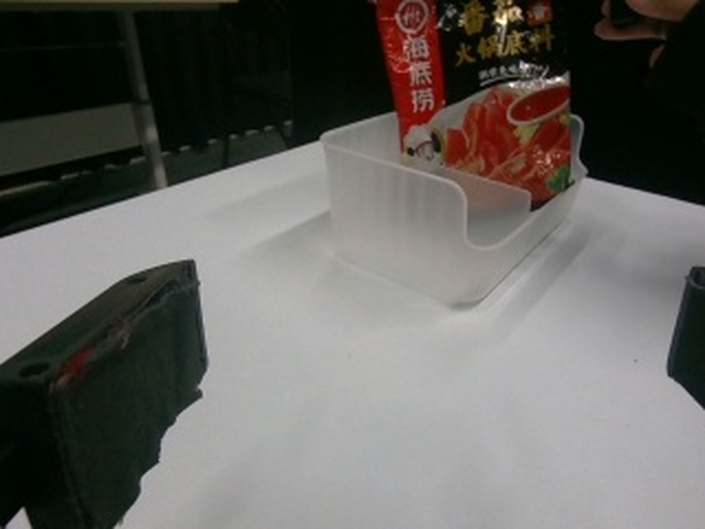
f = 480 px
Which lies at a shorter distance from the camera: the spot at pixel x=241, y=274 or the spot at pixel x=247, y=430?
The spot at pixel x=247, y=430
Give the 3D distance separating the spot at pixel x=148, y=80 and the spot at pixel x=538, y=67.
Approx. 230.6 cm
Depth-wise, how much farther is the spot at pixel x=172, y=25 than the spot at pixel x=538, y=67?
Approx. 189.3 cm
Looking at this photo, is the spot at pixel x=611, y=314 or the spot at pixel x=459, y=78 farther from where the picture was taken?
The spot at pixel x=459, y=78
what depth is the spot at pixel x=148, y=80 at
Approx. 228.1 cm
